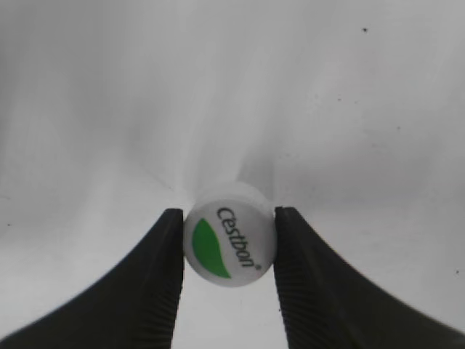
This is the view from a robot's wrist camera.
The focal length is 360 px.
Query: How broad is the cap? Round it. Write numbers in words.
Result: three centimetres
